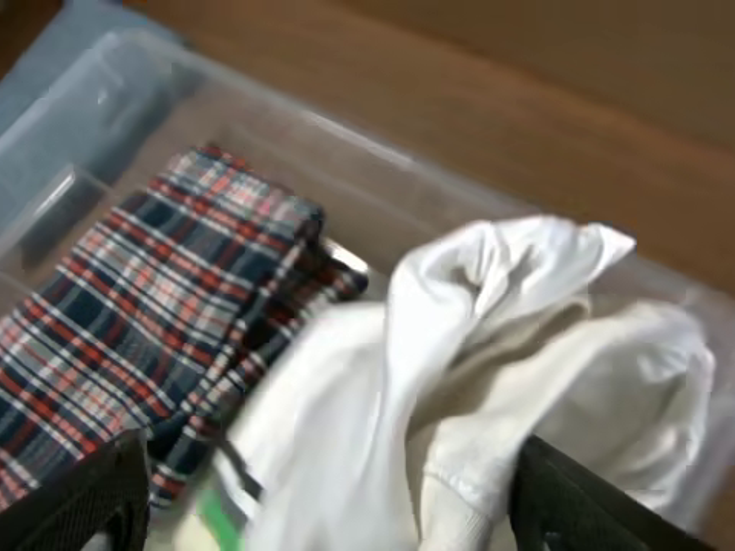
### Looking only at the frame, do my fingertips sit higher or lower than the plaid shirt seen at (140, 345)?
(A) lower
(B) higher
A

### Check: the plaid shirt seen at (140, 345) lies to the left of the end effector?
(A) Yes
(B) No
A

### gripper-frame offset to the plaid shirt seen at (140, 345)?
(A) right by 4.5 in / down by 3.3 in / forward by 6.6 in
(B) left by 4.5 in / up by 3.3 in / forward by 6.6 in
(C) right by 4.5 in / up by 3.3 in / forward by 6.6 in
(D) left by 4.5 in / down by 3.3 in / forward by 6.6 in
D

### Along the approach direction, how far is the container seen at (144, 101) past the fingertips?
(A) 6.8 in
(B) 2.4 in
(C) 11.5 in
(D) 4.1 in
C

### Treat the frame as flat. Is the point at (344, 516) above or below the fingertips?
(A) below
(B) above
A

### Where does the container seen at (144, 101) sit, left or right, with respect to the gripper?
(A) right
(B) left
B

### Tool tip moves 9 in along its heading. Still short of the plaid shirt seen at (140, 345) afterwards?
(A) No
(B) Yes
A

